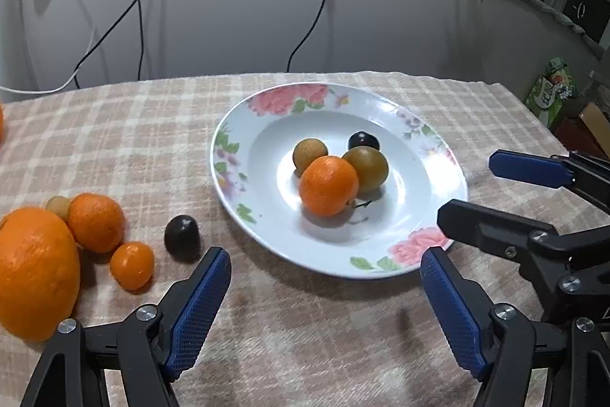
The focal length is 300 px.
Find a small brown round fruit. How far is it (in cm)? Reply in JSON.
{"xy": [371, 166], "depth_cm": 20.2}
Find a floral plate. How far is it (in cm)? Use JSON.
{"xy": [379, 240], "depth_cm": 18.5}
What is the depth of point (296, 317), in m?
0.149
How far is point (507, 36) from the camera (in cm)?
58.2
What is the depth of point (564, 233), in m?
0.232
